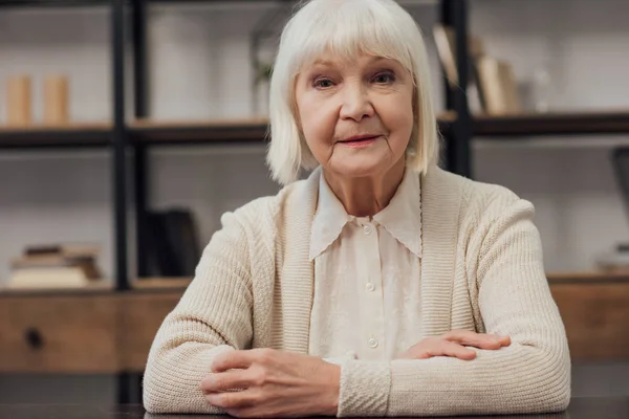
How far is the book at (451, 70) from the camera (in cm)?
295.5
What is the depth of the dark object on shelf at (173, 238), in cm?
310.4
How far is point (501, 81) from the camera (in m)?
2.96
